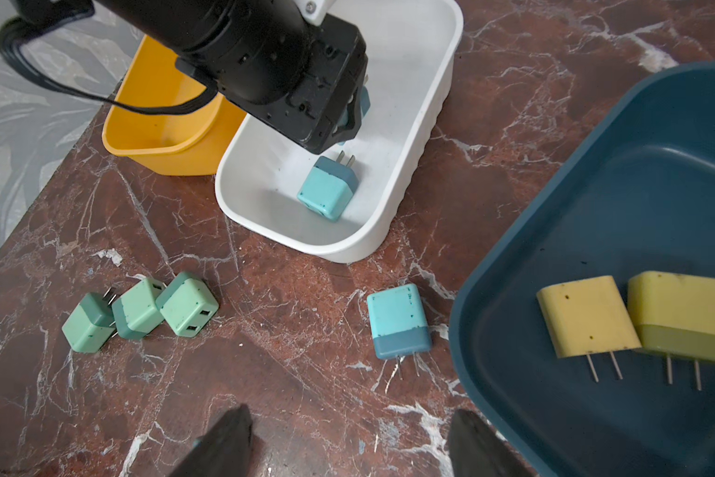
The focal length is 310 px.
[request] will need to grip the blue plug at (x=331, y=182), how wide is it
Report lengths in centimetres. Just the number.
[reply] 4.6
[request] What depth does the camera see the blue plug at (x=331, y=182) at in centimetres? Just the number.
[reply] 28.7
